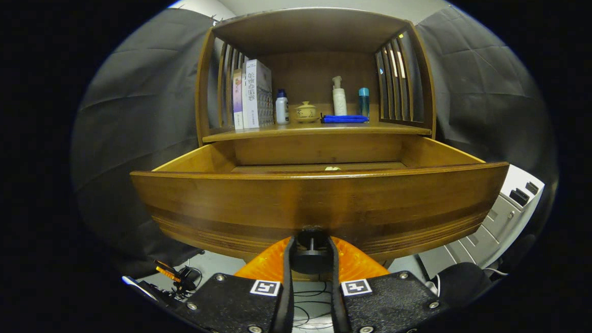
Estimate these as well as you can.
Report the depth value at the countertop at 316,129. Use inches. 12.6in
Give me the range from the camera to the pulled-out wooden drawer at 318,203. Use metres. 0.138m
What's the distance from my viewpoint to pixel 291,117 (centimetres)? 63.5cm
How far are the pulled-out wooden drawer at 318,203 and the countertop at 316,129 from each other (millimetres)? 217mm
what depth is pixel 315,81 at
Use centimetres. 58.1cm
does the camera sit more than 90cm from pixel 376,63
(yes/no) no
